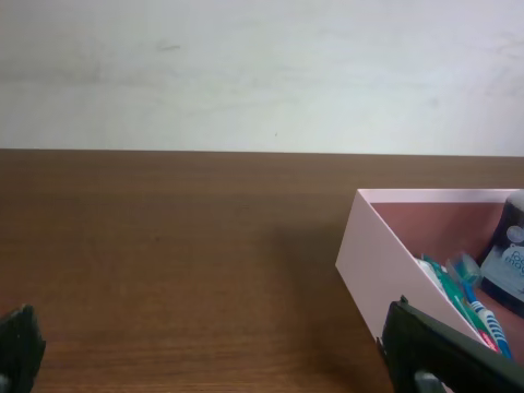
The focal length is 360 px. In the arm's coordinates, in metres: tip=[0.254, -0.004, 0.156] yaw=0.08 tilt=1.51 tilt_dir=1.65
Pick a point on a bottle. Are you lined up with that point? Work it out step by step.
Bottle: pixel (523, 261)
Going straight down, the gripper lands: below the image
Offset right in the image ~ 0.269 m
Offset up in the image ~ 0.167 m
Image right, in the arm's axes = (cos(yaw), sin(yaw)) = (cos(0.08), sin(0.08)) = (0.997, 0.080)
Image up, in the arm's axes = (-sin(yaw), cos(yaw)) = (-0.080, 0.997)
Move = offset right * image right + offset up * image up = 0.269 * (0.997, 0.080) + 0.167 * (-0.080, 0.997) = (0.255, 0.188) m
Target = tip + move = (0.254, -0.004) + (0.255, 0.188) = (0.509, 0.184) m
Distance to move = sqrt(0.255**2 + 0.188**2) = 0.317 m
Lined up (within 0.02 m)? 0.317 >= 0.02, so no
